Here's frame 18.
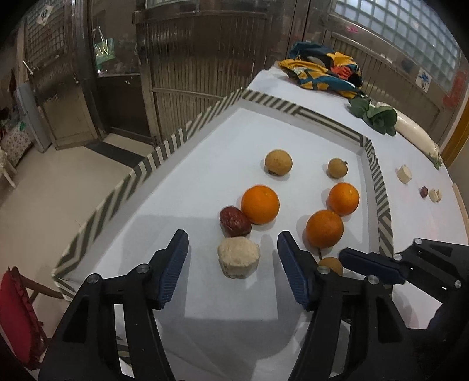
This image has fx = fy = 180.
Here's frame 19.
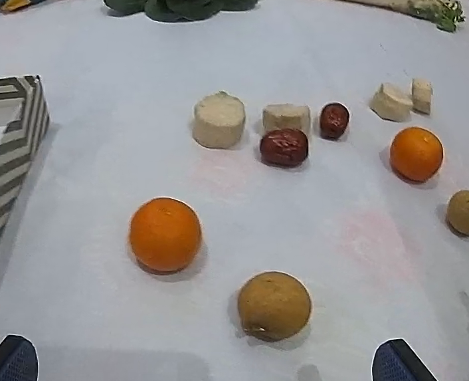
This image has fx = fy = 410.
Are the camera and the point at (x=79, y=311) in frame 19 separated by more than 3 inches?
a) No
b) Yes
b) Yes
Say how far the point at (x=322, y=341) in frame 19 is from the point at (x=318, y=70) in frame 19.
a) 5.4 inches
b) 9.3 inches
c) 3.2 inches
b) 9.3 inches
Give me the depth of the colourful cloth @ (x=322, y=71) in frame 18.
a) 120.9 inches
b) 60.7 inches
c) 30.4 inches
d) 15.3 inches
d) 15.3 inches
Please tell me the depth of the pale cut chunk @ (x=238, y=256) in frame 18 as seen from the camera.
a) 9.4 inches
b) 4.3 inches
b) 4.3 inches
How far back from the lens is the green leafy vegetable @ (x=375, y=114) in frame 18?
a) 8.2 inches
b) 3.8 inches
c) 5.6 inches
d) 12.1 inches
d) 12.1 inches
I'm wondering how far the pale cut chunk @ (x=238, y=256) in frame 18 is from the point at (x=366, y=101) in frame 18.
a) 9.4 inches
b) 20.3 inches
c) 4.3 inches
b) 20.3 inches
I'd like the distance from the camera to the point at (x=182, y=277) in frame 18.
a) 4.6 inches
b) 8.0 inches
a) 4.6 inches
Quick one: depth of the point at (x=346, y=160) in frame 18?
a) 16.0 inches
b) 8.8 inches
b) 8.8 inches
